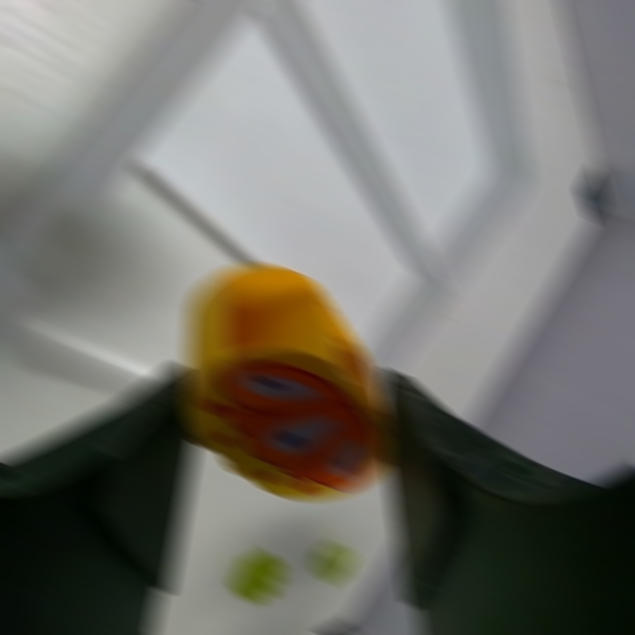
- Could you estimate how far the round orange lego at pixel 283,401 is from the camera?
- About 12.3 cm.
